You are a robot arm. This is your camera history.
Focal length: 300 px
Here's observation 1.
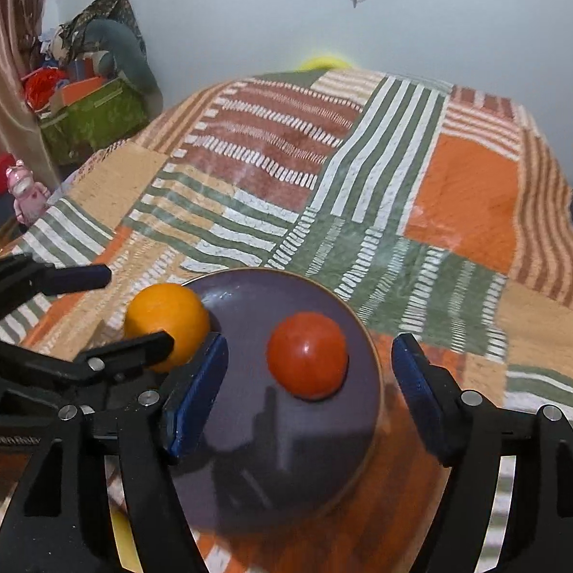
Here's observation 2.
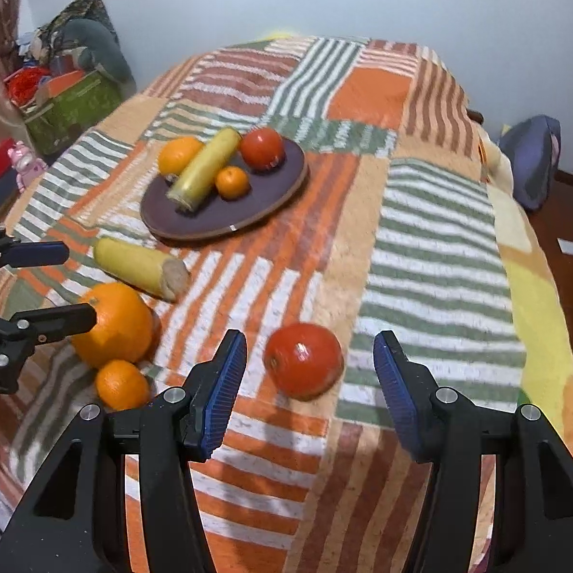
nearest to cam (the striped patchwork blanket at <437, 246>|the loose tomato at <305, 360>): loose tomato
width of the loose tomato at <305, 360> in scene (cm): 4.3
